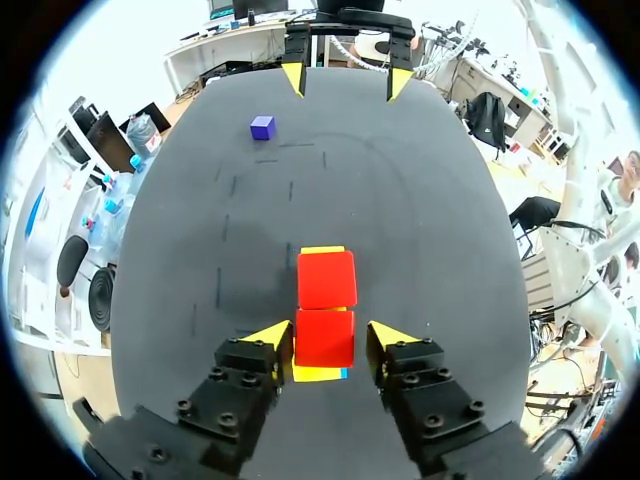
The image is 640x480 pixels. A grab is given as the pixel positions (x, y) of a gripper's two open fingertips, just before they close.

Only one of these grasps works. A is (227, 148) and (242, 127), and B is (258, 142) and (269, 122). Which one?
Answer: B

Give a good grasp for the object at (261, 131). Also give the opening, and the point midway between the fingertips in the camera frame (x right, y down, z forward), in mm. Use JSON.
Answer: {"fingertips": [[242, 133], [287, 129]], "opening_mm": 79, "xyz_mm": [-109, -190, 304]}

